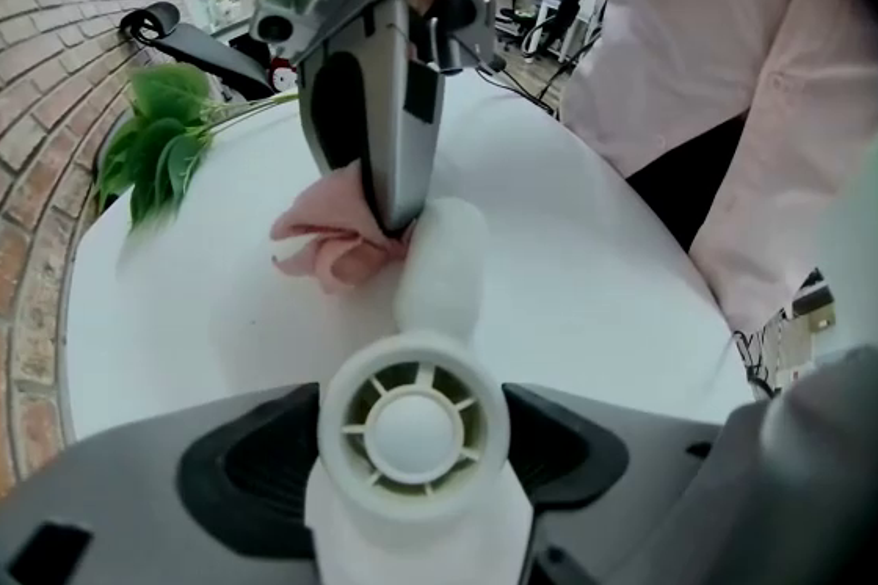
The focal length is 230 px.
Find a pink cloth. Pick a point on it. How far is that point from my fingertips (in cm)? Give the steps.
Where the fingertips would meet: pixel (426, 380), depth ≈ 11.0 cm
Pink cloth: pixel (348, 250), depth ≈ 11.0 cm
Ahead = object depth - fingertip depth = 11.0 - 11.0 = 0.0 cm
Right of the fingertips ≈ -3.7 cm
Down from the fingertips ≈ -6.4 cm
Distance = sqrt(ahead^2 + right^2 + down^2) = sqrt(0.0^2 + (-3.7)^2 + (-6.4)^2) = 7.4 cm
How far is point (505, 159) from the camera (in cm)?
17.7
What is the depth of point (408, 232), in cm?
11.8
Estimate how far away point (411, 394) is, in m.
0.089
